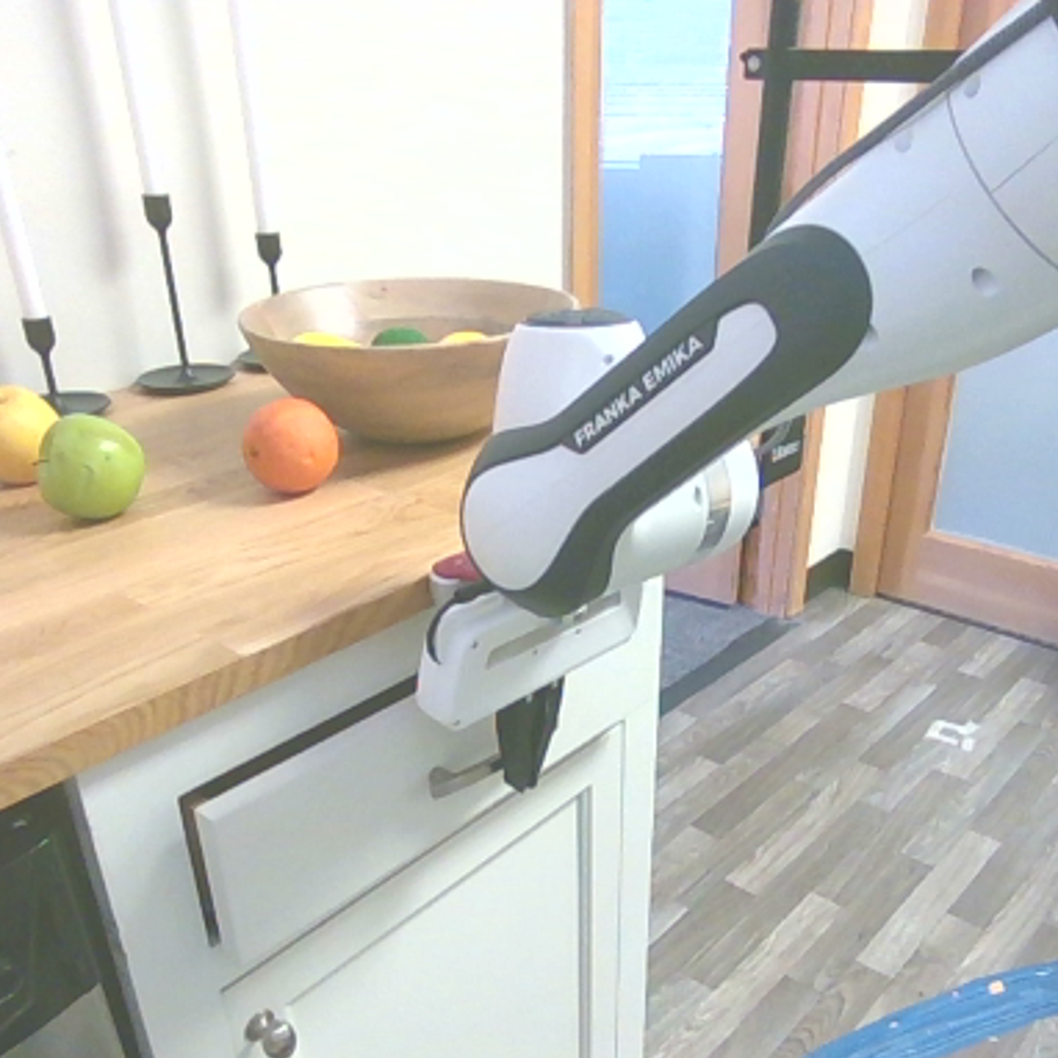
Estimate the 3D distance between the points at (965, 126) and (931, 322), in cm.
7.0
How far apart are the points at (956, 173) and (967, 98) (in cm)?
3.3
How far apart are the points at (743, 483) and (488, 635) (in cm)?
18.7
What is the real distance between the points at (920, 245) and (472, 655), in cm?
36.1
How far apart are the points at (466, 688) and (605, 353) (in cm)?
22.4
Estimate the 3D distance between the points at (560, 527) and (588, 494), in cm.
2.3
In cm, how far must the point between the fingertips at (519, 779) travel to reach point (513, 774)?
1.4
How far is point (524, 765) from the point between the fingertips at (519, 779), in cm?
2.8
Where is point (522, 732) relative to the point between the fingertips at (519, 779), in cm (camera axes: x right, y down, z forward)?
0.3, -3.9, -4.7
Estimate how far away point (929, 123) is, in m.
0.419
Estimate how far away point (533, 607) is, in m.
0.570
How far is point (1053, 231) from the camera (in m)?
0.408
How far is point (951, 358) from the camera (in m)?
0.453
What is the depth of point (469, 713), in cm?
70.8
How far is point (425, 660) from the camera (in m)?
0.693
